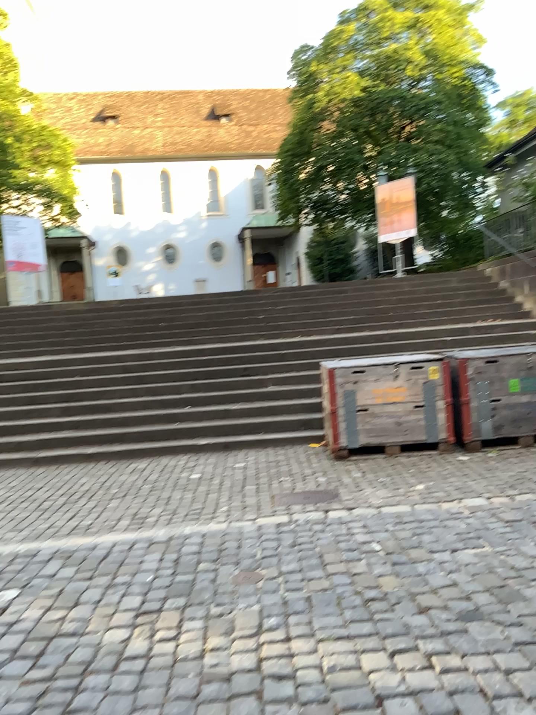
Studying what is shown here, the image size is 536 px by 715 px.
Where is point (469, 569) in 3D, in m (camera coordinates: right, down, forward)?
(1.11, 1.21, 3.27)

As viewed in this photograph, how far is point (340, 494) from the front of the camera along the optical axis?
16.3 feet

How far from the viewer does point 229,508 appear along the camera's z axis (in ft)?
16.0

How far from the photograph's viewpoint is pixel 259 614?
296 centimetres

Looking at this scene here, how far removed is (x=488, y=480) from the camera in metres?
4.87

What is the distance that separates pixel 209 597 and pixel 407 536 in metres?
1.41

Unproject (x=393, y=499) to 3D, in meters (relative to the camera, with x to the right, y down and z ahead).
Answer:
(1.00, 1.18, 4.68)

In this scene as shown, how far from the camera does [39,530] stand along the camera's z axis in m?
4.58

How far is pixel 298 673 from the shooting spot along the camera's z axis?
2355 millimetres

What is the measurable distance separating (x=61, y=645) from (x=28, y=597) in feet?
2.26

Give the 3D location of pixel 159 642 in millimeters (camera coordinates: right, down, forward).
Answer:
(-496, 1348, 2738)

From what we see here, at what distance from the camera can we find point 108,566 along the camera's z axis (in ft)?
12.4

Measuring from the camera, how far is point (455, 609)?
2.82 meters

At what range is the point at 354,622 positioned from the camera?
2.78 m
